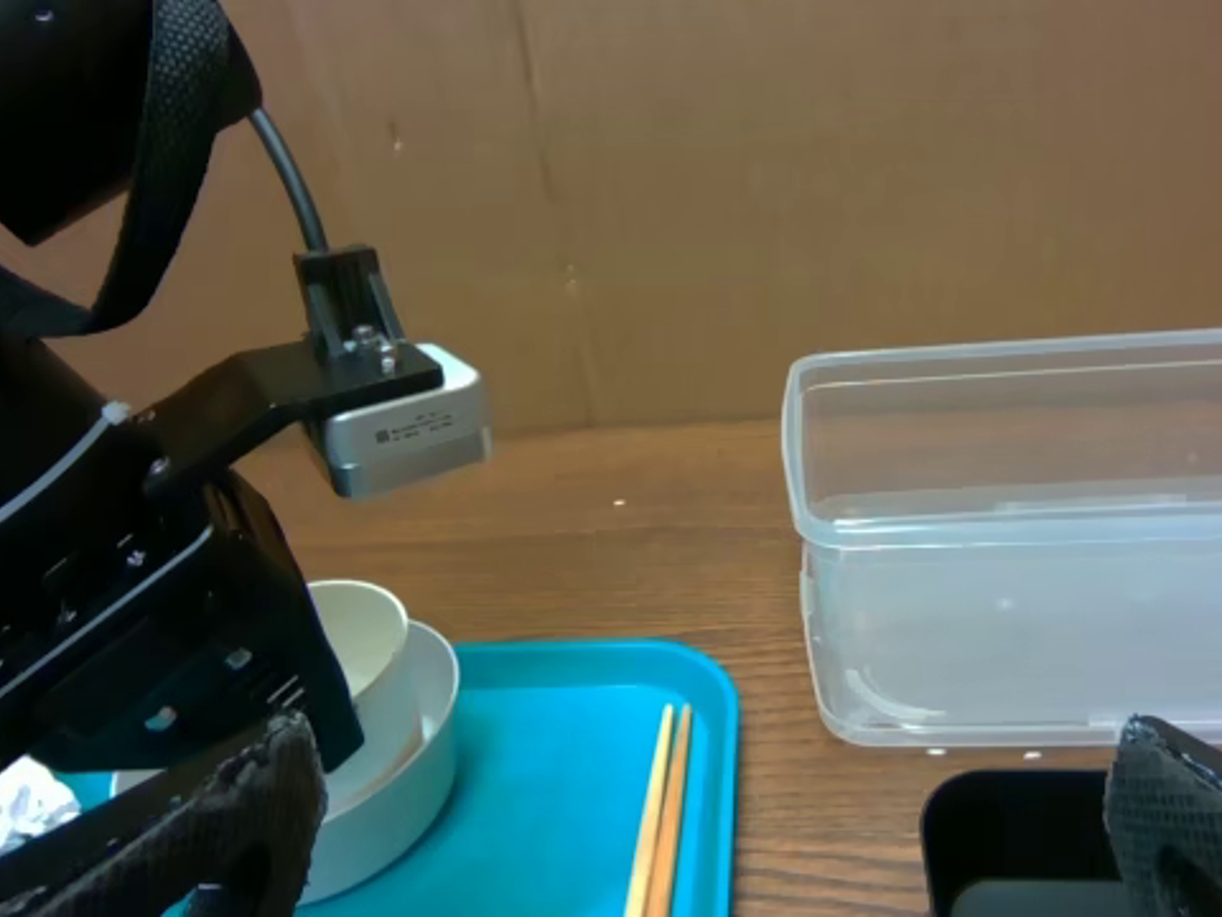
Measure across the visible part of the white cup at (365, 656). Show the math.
Physical span ≈ 7.3 cm
Endpoints: (360, 581), (376, 787)
Span in pixels = √((376 − 360)² + (787 − 581)²) = 207 px
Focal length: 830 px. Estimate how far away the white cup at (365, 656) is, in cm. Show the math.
Distance = focal length × physical span / span in pixels = 830 × 7.3 / 207 = 29.3 cm
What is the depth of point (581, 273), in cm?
59.9
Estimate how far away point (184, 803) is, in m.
0.072
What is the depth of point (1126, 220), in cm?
55.4
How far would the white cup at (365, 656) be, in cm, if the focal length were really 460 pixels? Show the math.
Distance = focal length × physical span / span in pixels = 460 × 7.3 / 207 = 16.2 cm
